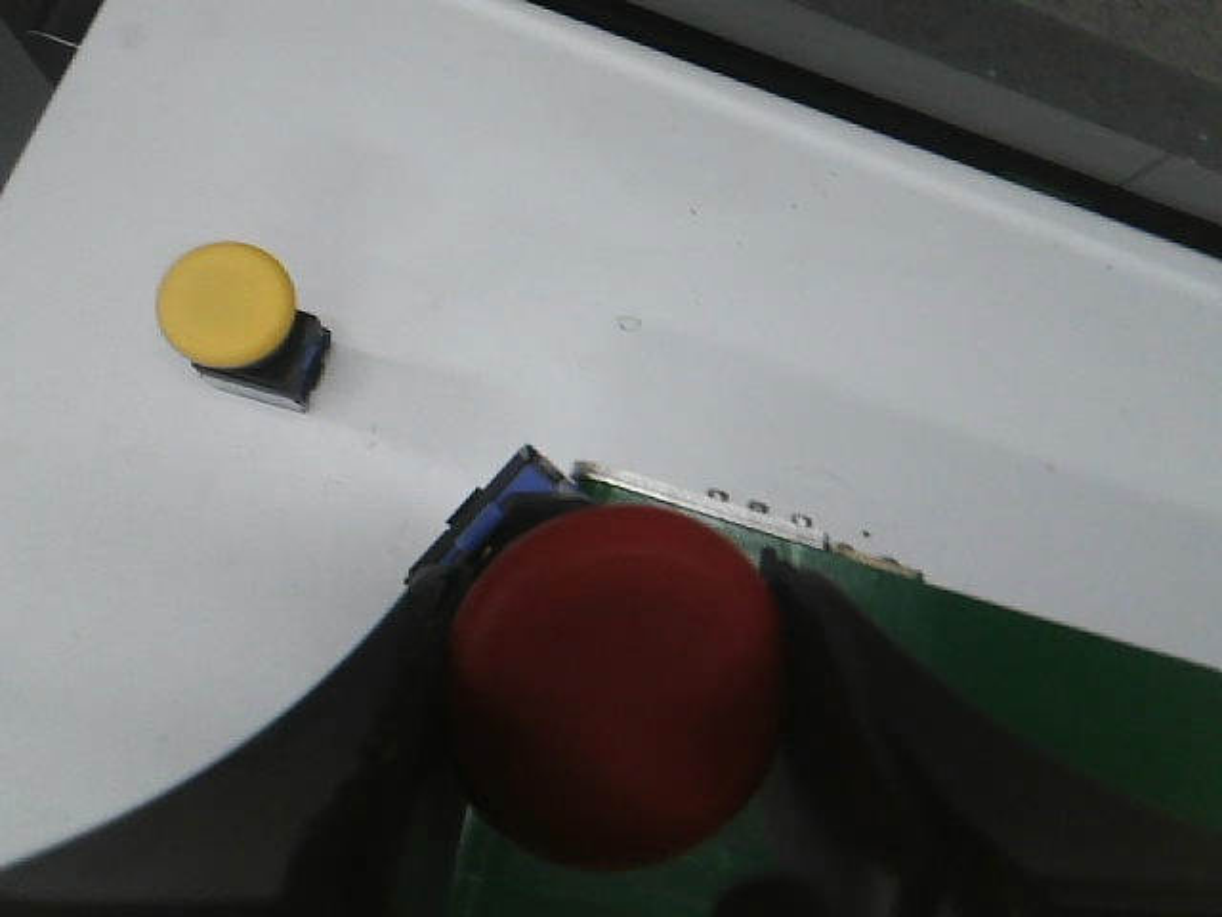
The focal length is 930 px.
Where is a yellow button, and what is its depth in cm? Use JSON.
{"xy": [226, 300], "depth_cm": 27.1}
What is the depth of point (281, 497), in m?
0.33
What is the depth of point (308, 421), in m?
0.34
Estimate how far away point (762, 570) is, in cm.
12.5
